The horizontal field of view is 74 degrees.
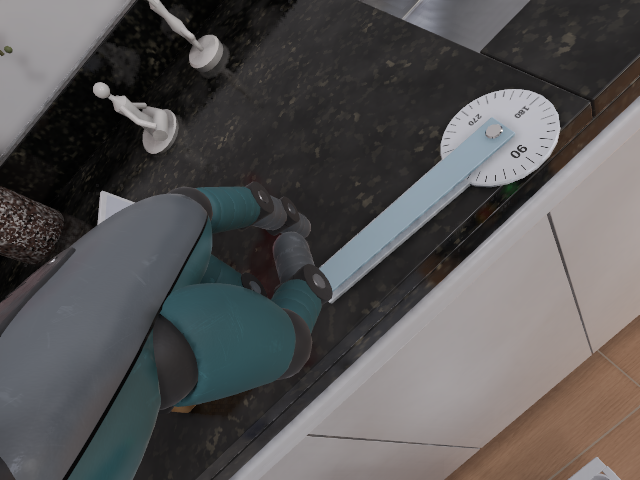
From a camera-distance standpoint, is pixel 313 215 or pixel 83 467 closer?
pixel 83 467

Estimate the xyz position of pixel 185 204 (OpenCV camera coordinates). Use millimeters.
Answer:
(-40, -11, 127)

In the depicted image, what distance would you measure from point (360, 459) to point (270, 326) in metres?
0.567

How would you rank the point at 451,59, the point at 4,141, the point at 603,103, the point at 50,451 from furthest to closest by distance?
the point at 4,141
the point at 451,59
the point at 603,103
the point at 50,451

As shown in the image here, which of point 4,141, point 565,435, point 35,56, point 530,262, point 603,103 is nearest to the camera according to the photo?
point 603,103

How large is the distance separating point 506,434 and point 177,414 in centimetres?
97.9

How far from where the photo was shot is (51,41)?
598 millimetres

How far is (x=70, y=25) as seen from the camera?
59.7 cm

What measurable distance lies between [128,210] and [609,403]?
1.191m

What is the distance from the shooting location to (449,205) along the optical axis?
0.304m

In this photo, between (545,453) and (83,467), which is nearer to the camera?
(83,467)

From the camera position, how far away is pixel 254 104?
1.619 feet

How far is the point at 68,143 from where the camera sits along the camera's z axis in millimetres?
671

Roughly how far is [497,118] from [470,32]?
0.335 meters

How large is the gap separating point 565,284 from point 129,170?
61.6 centimetres

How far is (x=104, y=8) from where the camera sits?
60.4cm

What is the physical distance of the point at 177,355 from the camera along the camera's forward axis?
0.092 meters

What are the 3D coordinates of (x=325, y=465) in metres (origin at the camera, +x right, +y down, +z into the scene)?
(0.007, 0.287, 0.541)

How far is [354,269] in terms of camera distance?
317 mm

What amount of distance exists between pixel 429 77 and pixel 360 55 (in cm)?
9.3

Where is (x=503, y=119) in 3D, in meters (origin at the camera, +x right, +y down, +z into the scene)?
(0.130, -0.086, 0.302)

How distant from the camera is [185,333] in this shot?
0.306ft

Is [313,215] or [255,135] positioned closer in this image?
[313,215]
